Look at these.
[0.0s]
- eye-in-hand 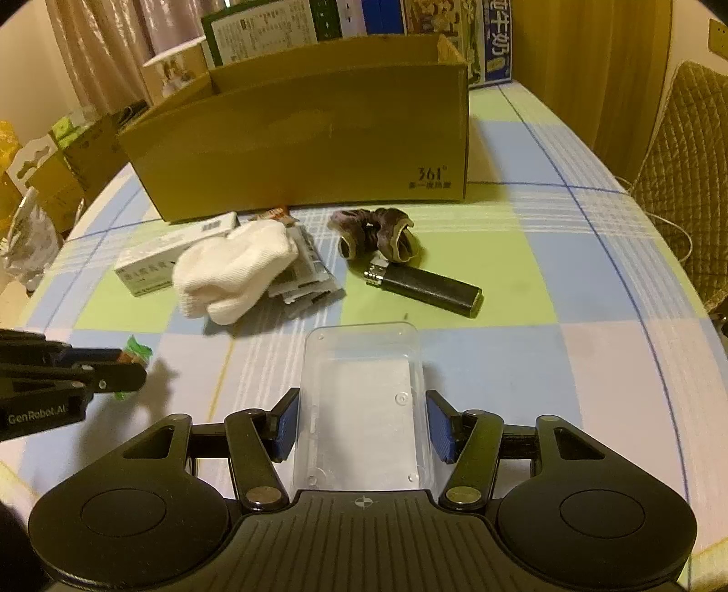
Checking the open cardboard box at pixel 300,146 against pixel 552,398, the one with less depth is pixel 552,398.
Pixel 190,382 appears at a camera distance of 8 in.
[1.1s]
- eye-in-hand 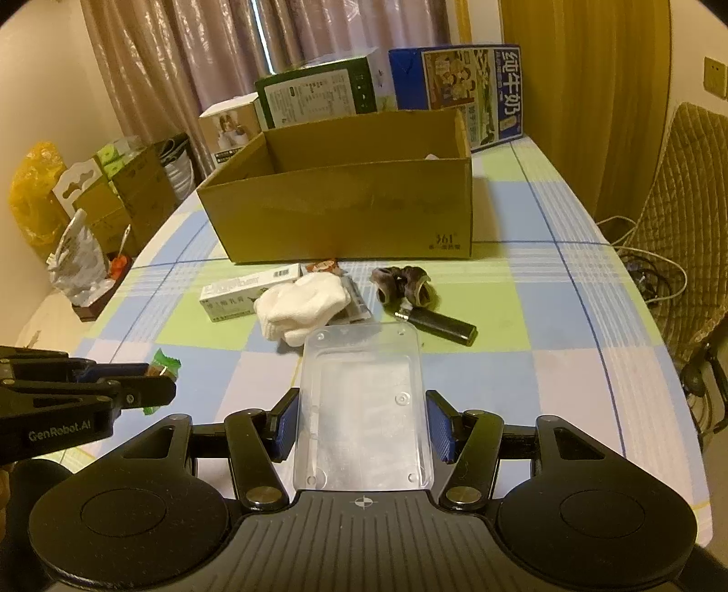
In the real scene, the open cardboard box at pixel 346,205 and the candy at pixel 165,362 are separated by 10 in, point to point.
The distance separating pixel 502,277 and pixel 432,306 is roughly 4 in.
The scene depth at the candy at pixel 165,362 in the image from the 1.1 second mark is 8 in.
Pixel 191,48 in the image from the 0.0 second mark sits 15 in from the camera.
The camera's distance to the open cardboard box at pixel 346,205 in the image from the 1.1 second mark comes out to 15 in.
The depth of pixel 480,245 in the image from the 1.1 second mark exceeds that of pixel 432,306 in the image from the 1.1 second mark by 2 in.
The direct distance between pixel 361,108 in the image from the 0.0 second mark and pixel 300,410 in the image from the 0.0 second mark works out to 9 in.
